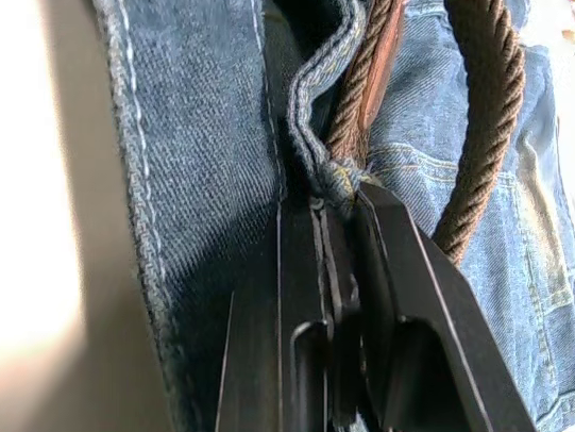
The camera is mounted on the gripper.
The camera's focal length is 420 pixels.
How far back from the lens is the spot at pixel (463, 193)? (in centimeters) 10.2 centimeters
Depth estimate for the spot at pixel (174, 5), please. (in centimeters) 8.4 centimeters
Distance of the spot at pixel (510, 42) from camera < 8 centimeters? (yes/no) no
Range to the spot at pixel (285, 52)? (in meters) 0.109 meters
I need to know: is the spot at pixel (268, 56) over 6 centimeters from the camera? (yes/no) yes
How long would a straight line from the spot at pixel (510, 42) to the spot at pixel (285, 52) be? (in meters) 0.057 meters
